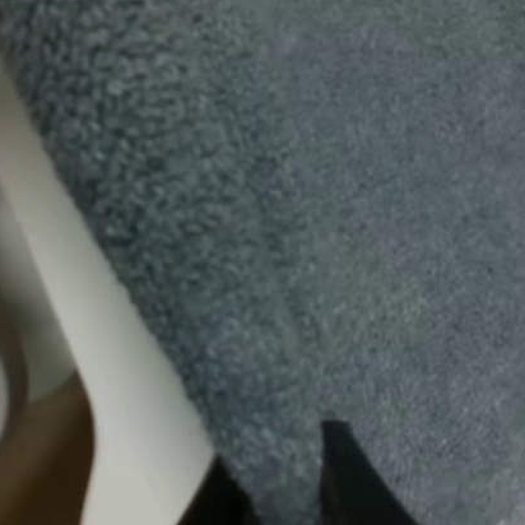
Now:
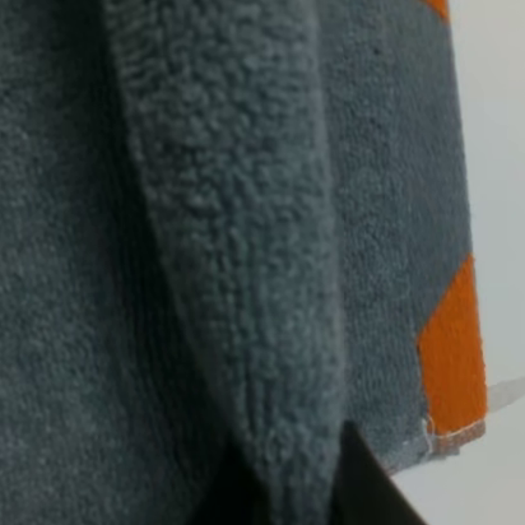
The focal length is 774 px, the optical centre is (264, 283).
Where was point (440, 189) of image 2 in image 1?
out of view
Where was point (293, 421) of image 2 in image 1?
moved
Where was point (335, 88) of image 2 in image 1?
out of view
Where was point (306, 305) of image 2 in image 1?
moved
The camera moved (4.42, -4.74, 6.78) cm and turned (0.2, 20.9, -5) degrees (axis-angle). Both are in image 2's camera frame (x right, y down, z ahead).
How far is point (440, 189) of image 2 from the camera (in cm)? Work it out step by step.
Match in image 1: out of view, so can't triangulate
Depth ≈ 17.0 cm
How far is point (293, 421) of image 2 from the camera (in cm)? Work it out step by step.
Match in image 1: it moved, so can't triangulate
Depth ≈ 10.8 cm
